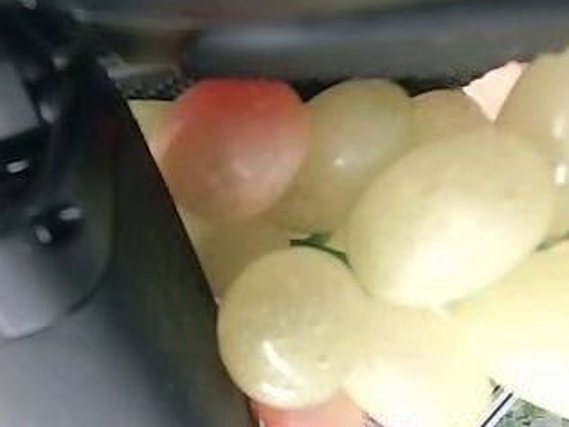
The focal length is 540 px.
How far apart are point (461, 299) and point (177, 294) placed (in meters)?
0.047

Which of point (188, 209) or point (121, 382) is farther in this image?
point (188, 209)

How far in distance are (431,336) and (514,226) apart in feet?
0.072

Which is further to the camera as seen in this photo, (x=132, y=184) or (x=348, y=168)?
(x=348, y=168)

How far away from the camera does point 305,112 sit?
9.2 centimetres

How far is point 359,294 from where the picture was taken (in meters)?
0.086

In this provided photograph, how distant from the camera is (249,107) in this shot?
87 mm

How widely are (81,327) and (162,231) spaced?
18mm

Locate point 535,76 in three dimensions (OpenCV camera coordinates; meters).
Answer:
(0.036, -0.019, 0.088)

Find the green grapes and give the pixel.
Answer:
(451, 217)

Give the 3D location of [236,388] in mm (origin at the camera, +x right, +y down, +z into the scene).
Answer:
(-8, 28, 83)

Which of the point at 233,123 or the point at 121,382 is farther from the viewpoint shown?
the point at 233,123

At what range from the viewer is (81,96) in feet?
0.199

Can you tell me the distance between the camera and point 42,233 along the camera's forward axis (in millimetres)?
53

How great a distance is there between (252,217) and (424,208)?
2.8 cm

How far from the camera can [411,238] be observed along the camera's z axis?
8.3 centimetres

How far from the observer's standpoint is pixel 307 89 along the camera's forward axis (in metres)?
0.092

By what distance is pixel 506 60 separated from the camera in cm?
7.0
